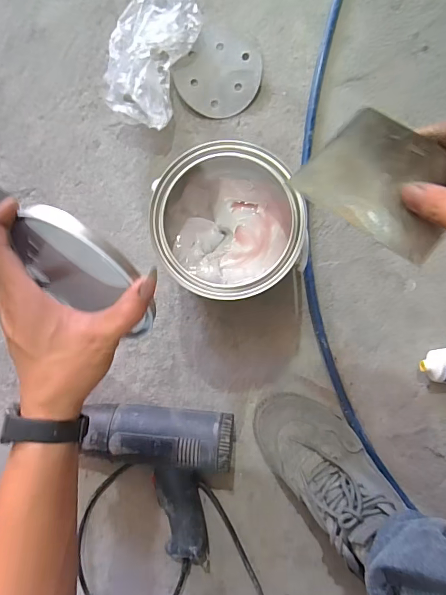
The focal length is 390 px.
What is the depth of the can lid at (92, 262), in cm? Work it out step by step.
Endpoints: (15, 219), (153, 323)
Real span ≈ 14.5 cm
Span in pixels = sqrt((153 - 15)^2 + (323 - 219)^2) = 173 px
Distance from the camera = focal length * real span / span in pixels = 390 * 14.5 / 173 = 32.7 cm
